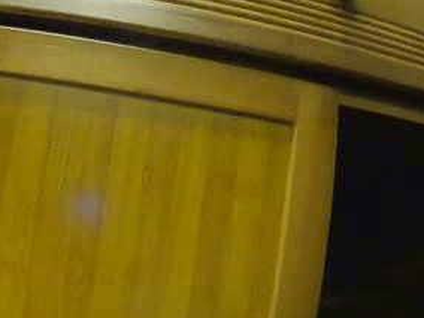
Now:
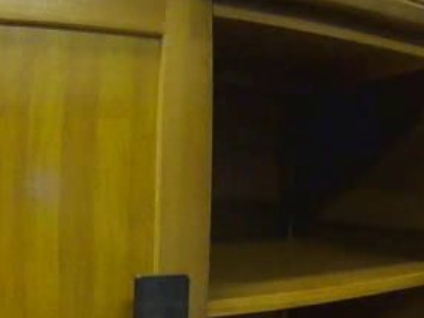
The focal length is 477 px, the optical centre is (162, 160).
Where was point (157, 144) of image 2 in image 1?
[282, 221]
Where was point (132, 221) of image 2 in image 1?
[254, 291]
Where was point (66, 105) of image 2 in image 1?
[207, 182]
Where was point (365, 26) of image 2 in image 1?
out of view
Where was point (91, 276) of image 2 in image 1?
out of view
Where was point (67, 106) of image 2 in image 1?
[209, 183]
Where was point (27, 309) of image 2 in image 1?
out of view
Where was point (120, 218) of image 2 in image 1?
[243, 287]
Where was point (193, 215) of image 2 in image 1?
[305, 286]
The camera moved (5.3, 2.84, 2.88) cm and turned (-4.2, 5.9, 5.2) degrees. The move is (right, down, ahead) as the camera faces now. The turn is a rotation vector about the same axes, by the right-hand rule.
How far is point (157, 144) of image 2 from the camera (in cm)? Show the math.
Match in image 1: (282, 221)
Lens distortion: too large to triangulate
Estimated depth ≈ 28.5 cm
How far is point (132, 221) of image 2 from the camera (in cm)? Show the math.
Match in image 1: (254, 291)
Lens distortion: too large to triangulate
Estimated depth ≈ 27.9 cm
